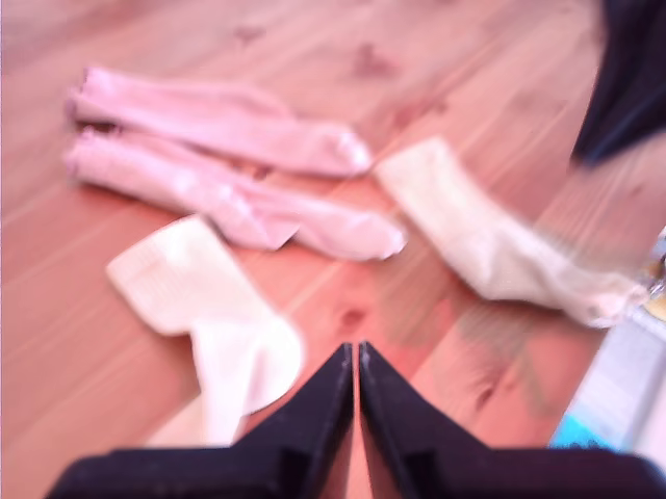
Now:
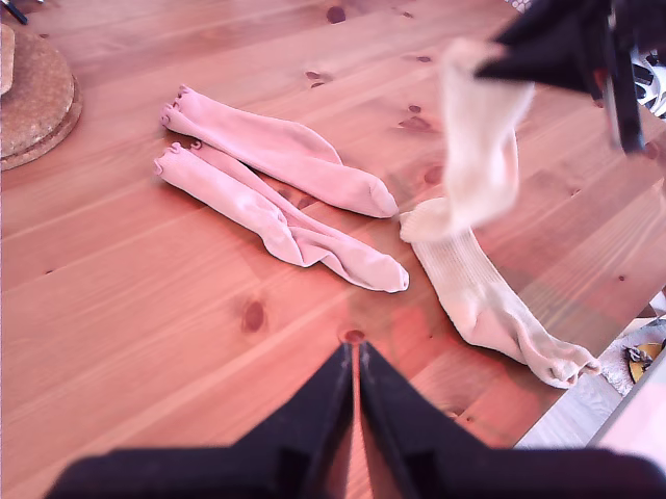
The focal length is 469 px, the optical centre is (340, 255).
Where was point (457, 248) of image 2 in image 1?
[449, 193]
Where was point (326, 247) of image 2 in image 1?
[295, 221]
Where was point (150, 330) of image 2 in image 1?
[95, 364]
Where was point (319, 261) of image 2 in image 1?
[291, 238]
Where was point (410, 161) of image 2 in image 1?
[374, 106]
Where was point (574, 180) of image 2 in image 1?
[561, 92]
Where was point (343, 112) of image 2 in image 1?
[286, 66]
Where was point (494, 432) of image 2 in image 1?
[542, 397]
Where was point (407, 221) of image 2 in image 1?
[385, 173]
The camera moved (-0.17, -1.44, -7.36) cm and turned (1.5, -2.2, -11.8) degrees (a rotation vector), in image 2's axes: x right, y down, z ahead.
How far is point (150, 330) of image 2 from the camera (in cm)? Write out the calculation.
In image 1: (95, 364)
Lens distortion: small
Without the rotation = (95, 364) rotated by (-1.5, 2.2, 11.8) degrees = (98, 325)
Shift in x = 98 - 150 = -52 px
Pixels from centre = 98 - 340 = -242 px
Depth = (focal length · move right - pixels from centre · move ahead) / shift = (469 · (-0.17) - (-242) · (-7.36)) / (-52) = (-79.73 - 1781.12) / (-52) = -1860.85 / (-52) = 35.8 cm
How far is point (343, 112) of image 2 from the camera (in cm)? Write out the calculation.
In image 1: (286, 66)
Lens distortion: small
Without the rotation = (286, 66) rotated by (-1.5, 2.2, 11.8) degrees = (342, 75)
Shift in y = 75 - 112 = -37 px
Pixels from centre = 75 - 255 = -180 px
Depth = (focal length · move down - pixels from centre · move ahead) / shift = (469 · (-1.44) - (-180) · (-7.36)) / (-37) = (-675.36 - 1324.8) / (-37) = -2000.16 / (-37) = 54.1 cm
